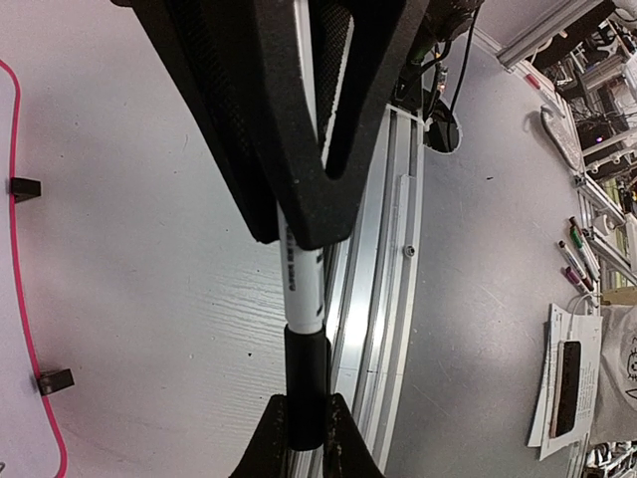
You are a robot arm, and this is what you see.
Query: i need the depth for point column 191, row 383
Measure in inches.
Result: Approximately 9.5in
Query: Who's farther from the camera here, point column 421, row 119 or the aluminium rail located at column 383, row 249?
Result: Point column 421, row 119
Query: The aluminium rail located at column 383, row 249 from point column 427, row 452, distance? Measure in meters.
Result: Approximately 0.221m
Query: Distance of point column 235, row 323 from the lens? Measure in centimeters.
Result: Approximately 26.8cm
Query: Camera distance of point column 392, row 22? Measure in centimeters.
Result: Approximately 6.3cm
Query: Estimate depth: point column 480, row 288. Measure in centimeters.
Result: Approximately 36.1cm
